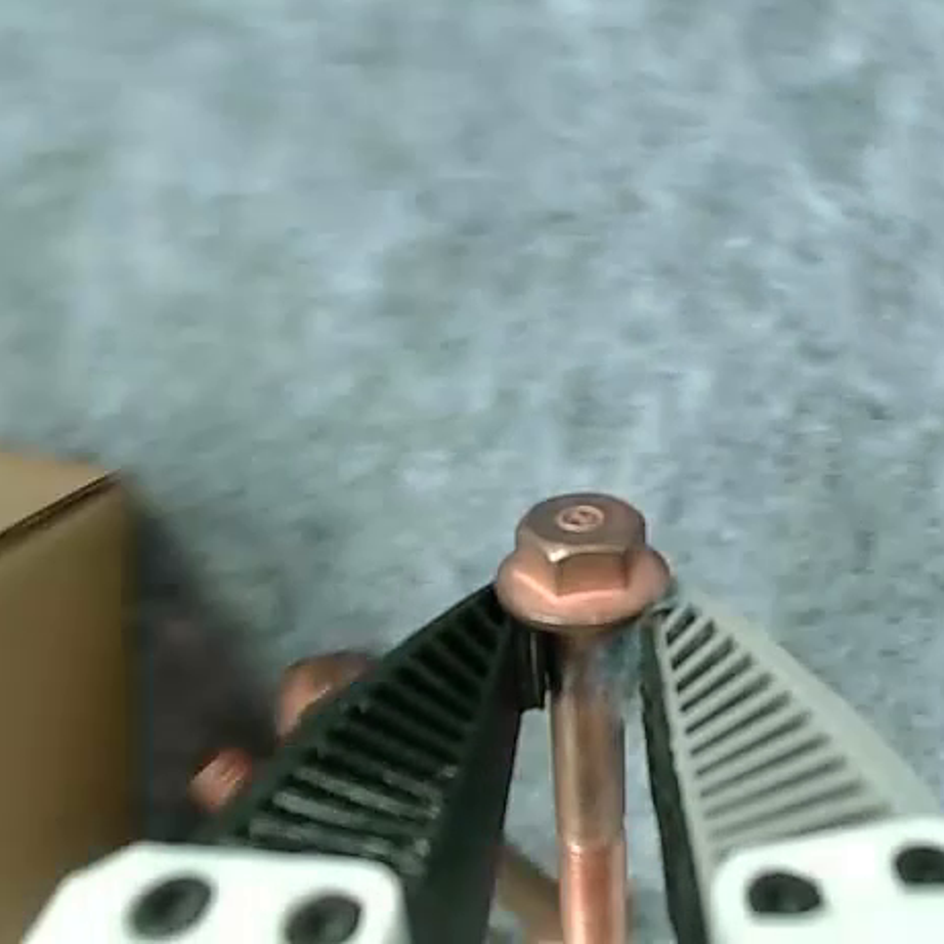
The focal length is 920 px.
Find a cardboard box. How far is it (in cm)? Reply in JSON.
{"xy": [46, 648], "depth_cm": 14.0}
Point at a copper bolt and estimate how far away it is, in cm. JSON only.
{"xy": [582, 574], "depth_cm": 10.9}
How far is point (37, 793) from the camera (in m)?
0.14
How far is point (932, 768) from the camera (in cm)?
15.9
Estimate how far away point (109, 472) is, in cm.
15.3
